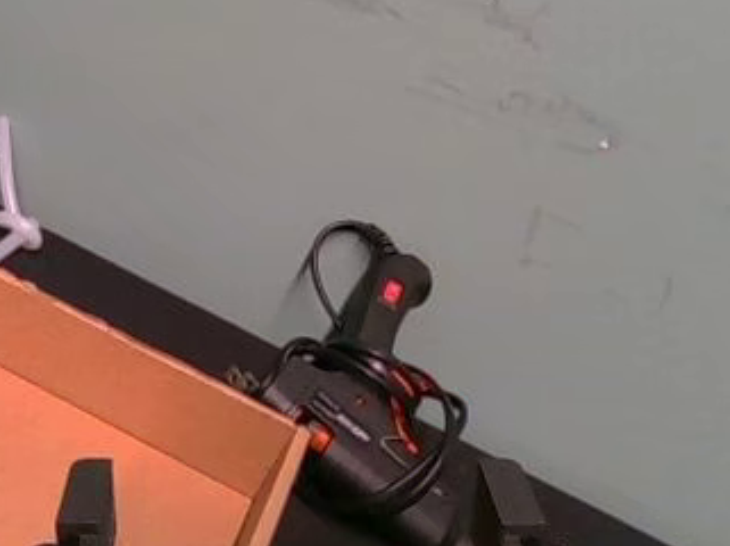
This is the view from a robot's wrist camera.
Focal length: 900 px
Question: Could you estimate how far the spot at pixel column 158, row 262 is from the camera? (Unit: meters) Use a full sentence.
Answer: From the lens, the spot at pixel column 158, row 262 is about 0.441m away.

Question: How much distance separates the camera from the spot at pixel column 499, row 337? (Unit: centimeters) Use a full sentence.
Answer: Relative to the camera, the spot at pixel column 499, row 337 sits at a depth of 42.6cm.

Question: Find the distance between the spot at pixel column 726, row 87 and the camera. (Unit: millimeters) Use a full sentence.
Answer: The depth of the spot at pixel column 726, row 87 is 365mm.

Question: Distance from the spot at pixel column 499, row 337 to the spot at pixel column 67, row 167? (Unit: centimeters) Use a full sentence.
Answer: The distance from the spot at pixel column 67, row 167 to the spot at pixel column 499, row 337 is 22.4cm.

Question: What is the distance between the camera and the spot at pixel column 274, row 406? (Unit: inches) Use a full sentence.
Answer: Relative to the camera, the spot at pixel column 274, row 406 sits at a depth of 13.5in.

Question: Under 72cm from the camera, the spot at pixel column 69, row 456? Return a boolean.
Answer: true

